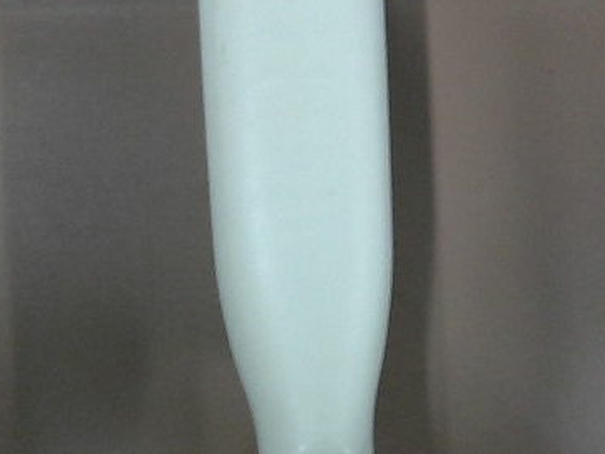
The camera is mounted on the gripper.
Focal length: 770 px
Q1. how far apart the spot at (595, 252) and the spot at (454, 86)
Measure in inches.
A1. 2.4

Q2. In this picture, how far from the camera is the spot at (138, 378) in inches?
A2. 8.3

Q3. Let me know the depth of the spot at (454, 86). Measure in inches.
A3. 8.6

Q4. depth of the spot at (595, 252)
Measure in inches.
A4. 8.7

